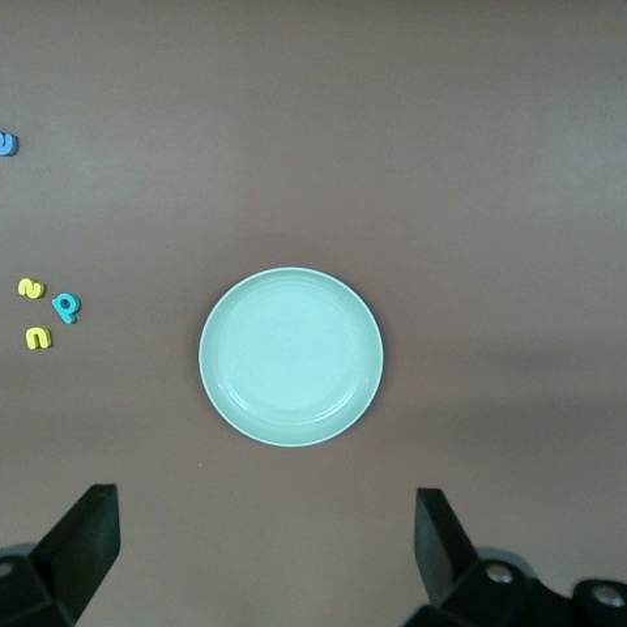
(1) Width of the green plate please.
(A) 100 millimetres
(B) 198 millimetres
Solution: B
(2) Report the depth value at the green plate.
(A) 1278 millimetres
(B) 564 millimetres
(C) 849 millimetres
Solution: B
